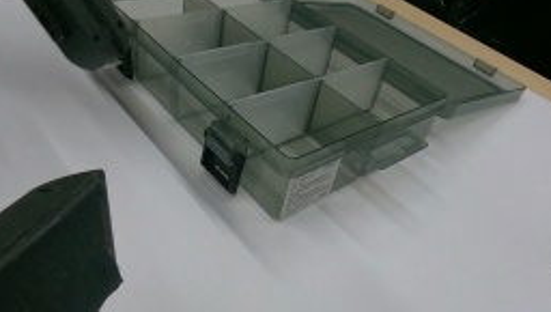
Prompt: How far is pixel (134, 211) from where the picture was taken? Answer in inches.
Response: 8.8 inches

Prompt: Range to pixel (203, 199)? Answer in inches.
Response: 9.4 inches

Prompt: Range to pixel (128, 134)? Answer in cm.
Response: 26.6 centimeters

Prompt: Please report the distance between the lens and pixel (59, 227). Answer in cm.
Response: 6.8 centimeters

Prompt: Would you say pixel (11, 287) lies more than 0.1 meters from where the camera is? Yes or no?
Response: no

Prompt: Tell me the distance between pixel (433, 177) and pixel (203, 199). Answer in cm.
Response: 13.9 centimeters

